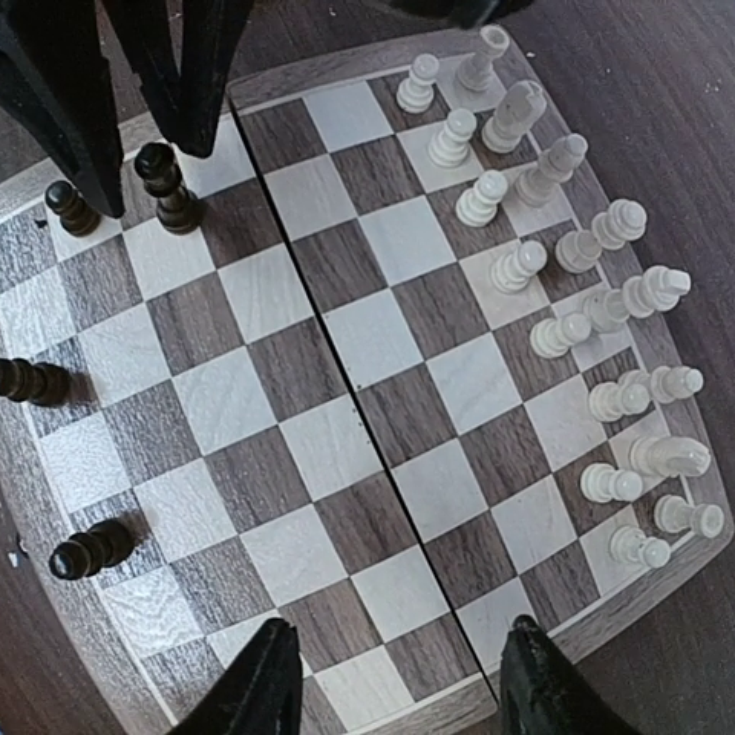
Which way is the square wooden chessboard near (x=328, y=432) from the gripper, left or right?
Left.
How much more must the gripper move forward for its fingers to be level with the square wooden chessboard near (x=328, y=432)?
About 0.095m.
